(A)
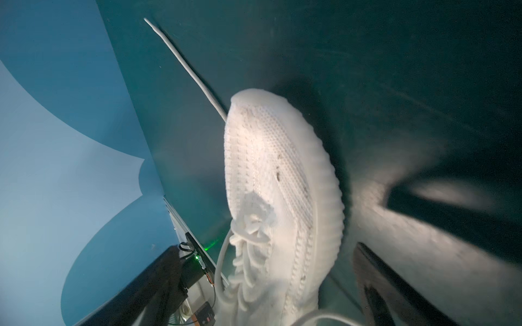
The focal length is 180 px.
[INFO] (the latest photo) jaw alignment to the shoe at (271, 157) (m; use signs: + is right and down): +0.01, -0.04
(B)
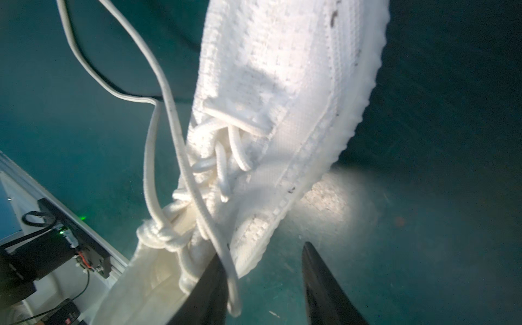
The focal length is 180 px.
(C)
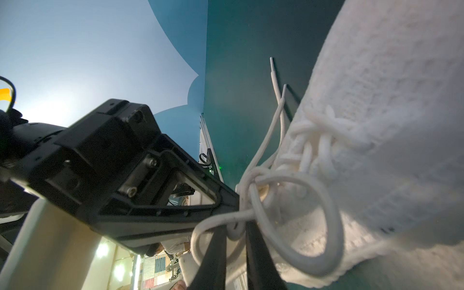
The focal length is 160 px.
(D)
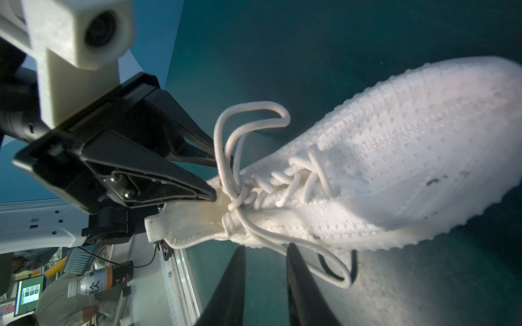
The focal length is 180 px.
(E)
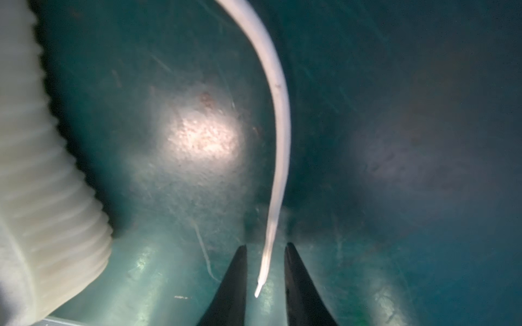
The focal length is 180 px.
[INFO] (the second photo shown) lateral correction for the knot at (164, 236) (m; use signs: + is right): -0.05
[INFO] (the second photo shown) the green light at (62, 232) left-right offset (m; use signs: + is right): -0.36
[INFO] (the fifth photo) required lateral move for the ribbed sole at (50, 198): left
